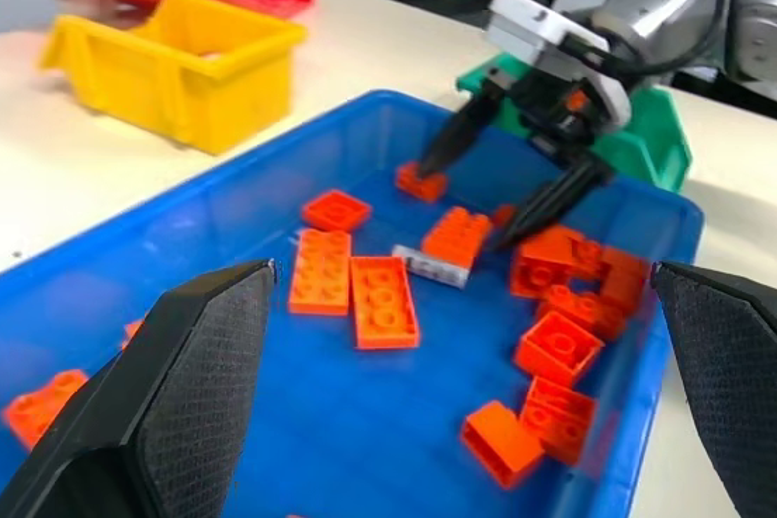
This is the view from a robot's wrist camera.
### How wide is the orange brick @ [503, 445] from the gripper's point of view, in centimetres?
I'd put it at 2.3 cm.

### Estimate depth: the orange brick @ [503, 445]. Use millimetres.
229 mm or so.

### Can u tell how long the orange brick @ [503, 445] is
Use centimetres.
3.3 cm, roughly.

